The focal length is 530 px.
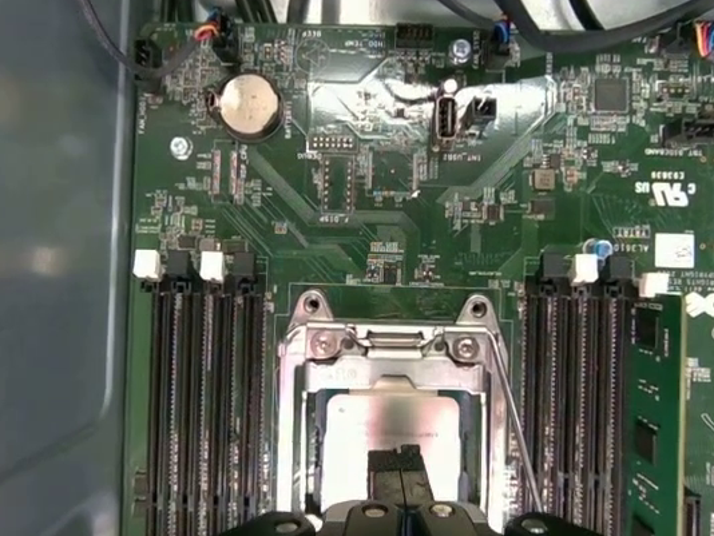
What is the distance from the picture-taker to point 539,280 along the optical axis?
6.54 inches

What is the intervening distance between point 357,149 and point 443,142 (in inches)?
1.13

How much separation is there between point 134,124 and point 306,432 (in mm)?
119

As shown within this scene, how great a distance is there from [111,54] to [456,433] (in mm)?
158

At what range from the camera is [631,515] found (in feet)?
0.55

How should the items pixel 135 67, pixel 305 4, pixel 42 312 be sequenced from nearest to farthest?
1. pixel 42 312
2. pixel 135 67
3. pixel 305 4

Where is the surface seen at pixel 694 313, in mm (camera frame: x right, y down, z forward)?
(114, 15, 177)

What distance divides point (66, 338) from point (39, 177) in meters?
0.05

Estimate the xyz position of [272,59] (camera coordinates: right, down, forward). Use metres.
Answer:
(-0.029, -0.072, 0.181)

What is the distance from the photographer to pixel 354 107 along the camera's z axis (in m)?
0.18

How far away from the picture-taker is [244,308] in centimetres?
17.8

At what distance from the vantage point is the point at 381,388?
0.17 metres

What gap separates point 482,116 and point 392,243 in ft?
0.17

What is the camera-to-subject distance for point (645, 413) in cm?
16.1

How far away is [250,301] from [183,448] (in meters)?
0.05

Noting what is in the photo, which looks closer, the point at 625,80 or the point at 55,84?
the point at 55,84

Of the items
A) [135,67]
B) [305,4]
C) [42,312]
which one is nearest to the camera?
[42,312]

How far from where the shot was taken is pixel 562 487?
175mm

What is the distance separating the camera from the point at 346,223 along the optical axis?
0.18 meters

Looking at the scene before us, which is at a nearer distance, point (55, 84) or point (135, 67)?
point (55, 84)

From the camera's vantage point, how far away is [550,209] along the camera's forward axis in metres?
0.18

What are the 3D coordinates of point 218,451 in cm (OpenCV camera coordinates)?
(-4.6, 6.1, 17.9)
